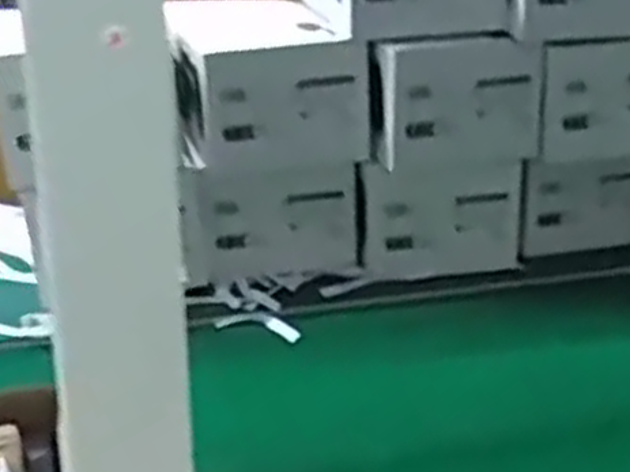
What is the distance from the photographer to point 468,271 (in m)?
1.00

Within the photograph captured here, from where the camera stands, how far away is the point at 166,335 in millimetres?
320

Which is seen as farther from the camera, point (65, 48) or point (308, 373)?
point (308, 373)

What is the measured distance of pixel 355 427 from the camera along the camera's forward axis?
1.03 metres

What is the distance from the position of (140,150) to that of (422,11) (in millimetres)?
653

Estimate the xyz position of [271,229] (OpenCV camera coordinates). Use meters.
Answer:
(-0.041, -0.006, 0.974)

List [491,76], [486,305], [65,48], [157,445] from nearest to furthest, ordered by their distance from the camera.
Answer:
[65,48] → [157,445] → [491,76] → [486,305]

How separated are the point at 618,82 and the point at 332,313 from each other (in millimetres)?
349

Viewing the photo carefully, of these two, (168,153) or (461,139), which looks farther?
(461,139)

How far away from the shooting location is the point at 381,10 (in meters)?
0.90

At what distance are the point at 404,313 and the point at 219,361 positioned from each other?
0.637ft

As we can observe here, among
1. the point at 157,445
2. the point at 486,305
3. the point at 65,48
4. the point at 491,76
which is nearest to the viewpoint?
the point at 65,48

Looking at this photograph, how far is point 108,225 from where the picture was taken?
0.30 metres

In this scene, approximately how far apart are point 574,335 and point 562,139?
220 mm

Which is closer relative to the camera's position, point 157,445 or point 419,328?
point 157,445

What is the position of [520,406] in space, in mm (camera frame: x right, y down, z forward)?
(215, 178, 1063)

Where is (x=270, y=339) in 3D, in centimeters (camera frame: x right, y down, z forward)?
(-4.1, 9.4, 93.7)

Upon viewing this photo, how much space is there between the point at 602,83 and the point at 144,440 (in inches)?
28.98

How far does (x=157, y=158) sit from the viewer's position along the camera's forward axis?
0.986ft

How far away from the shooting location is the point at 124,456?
324 millimetres

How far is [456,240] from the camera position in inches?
38.81

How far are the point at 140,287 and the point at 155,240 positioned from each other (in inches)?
0.61

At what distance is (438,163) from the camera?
944mm
